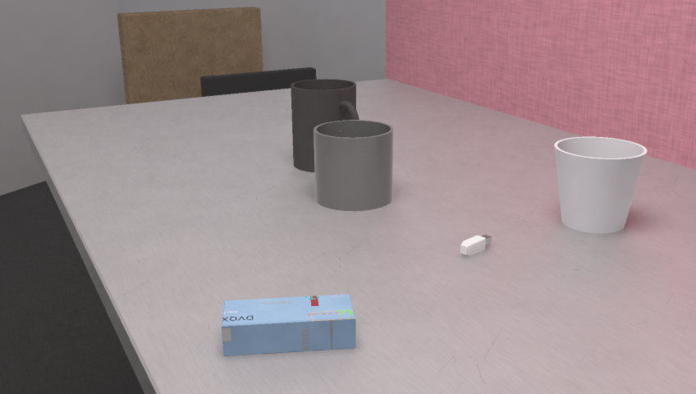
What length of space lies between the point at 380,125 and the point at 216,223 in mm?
223

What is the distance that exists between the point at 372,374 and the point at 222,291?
0.183m

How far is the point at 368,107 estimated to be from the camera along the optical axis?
1.379m

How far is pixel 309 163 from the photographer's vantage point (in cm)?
99.6

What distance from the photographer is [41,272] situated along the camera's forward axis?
2.712m

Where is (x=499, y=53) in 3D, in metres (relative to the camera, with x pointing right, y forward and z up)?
(0.257, 1.314, 0.243)

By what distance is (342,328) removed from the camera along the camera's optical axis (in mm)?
559

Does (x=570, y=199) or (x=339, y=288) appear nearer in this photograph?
(x=339, y=288)

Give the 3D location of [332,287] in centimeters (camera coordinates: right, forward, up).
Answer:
(-1.3, 66.6, -7.8)

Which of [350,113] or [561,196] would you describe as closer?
[561,196]

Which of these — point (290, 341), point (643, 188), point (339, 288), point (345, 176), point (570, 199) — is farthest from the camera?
point (643, 188)

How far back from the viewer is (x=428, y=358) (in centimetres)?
55.2

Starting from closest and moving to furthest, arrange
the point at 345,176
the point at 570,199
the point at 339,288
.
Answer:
the point at 339,288
the point at 570,199
the point at 345,176

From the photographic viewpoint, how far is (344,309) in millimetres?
570

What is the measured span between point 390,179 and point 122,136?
51.6 centimetres

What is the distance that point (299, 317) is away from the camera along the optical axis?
559 millimetres

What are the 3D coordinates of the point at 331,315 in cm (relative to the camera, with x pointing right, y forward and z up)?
(-1.2, 56.1, -8.6)

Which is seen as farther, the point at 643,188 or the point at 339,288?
the point at 643,188

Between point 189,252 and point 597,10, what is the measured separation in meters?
0.698

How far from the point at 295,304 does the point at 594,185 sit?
34.7cm

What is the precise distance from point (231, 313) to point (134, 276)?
16.6 cm

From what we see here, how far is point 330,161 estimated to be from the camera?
0.844 m

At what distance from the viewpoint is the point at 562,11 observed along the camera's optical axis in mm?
1163
